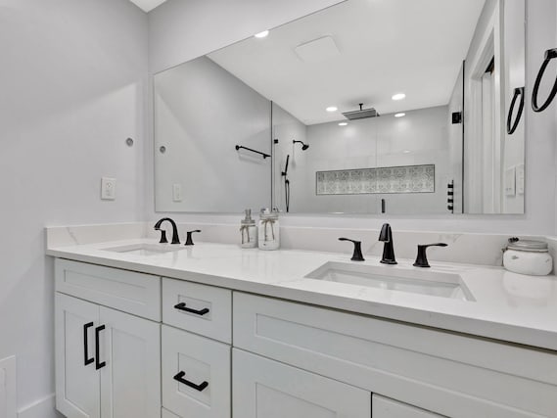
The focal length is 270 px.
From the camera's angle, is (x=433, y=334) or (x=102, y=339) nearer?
(x=433, y=334)

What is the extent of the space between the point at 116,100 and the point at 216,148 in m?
0.65

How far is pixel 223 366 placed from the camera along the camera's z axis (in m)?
0.76

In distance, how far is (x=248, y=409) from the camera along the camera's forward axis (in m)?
0.72

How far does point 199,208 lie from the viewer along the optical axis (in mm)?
1604

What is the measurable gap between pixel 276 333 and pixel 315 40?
1.20 metres

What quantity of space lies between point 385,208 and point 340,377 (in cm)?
70

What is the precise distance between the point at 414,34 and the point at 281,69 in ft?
1.87

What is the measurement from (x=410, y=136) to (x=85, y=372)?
1633 millimetres

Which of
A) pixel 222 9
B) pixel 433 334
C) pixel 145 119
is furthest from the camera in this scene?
pixel 145 119

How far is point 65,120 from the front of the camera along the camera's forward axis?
1291mm

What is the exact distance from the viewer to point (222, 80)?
153 centimetres

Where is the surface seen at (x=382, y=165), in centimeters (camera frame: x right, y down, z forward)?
(42, -17, 112)

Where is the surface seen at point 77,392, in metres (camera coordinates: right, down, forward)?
(-0.87, 0.79, 1.13)

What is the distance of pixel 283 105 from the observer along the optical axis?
133cm

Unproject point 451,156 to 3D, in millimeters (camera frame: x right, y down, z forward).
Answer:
(629, -193, 1024)

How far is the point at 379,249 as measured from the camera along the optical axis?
110 cm

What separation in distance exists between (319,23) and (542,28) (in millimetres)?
759

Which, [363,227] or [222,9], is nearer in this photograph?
[363,227]

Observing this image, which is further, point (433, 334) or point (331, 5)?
point (331, 5)

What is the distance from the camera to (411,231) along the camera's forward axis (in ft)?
3.47

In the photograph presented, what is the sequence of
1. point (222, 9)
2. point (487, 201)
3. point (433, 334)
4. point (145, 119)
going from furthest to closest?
point (145, 119) → point (222, 9) → point (487, 201) → point (433, 334)

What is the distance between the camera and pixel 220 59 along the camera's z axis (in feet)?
4.87
